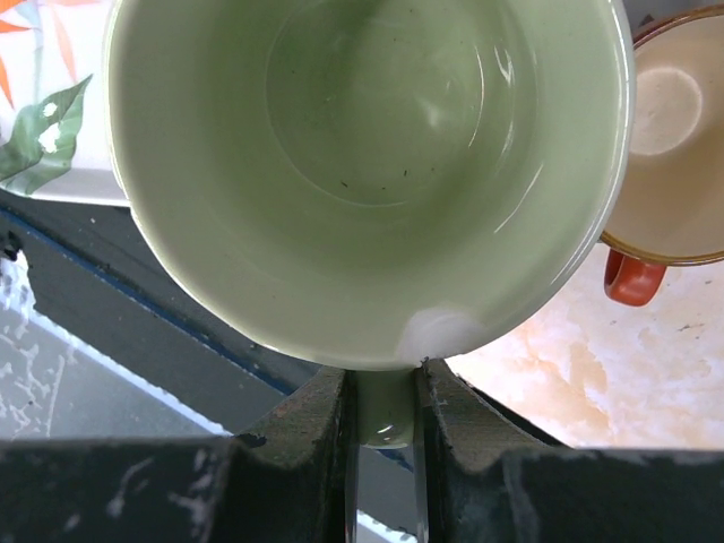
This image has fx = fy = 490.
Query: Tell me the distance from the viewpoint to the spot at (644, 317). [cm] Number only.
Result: 20.0
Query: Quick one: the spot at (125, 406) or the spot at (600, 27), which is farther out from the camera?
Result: spot at (125, 406)
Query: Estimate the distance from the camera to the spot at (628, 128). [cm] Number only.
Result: 9.4
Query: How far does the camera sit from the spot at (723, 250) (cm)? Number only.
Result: 12.1
